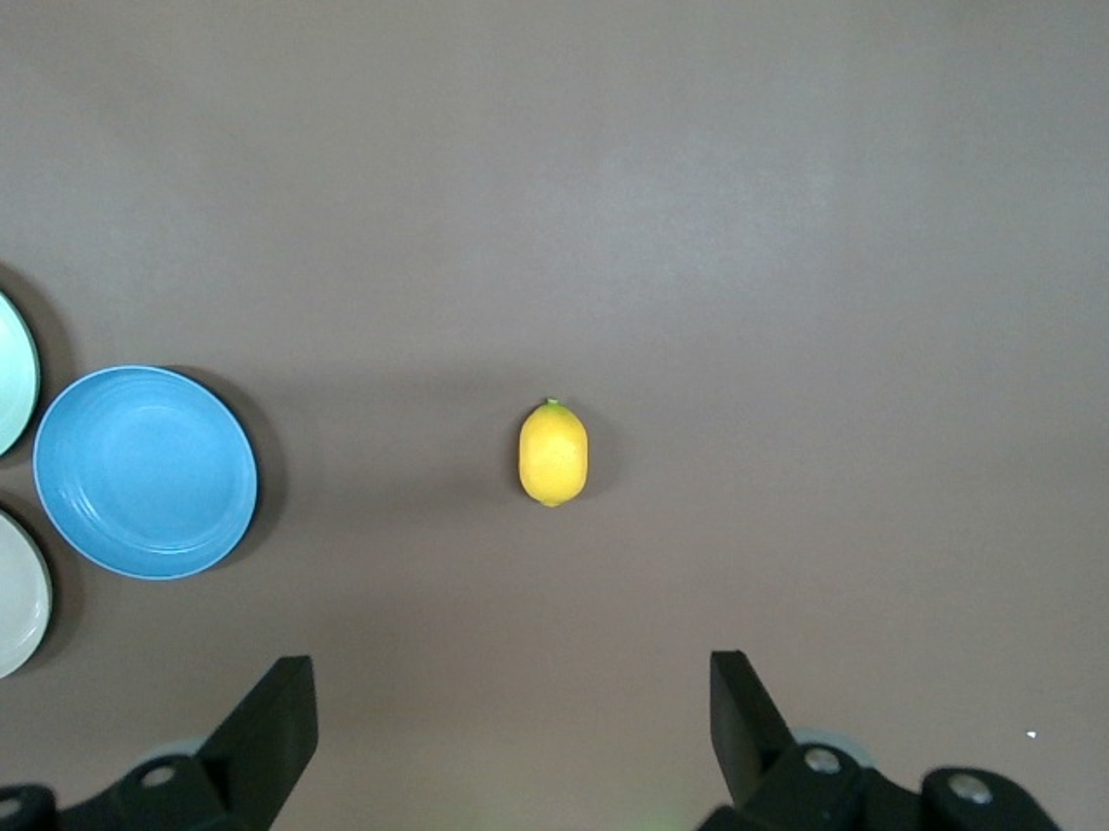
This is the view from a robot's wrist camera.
Q: Quick one: is the lemon at (x=551, y=433) under 0.1 m wide?
A: yes
Q: Let me know the length of the lemon at (x=551, y=433). No need to be exact.
A: 0.09 m
Q: Tell me if the blue plate at (x=144, y=463) would slide into a 0.4 m opening without touching the sides.
A: yes
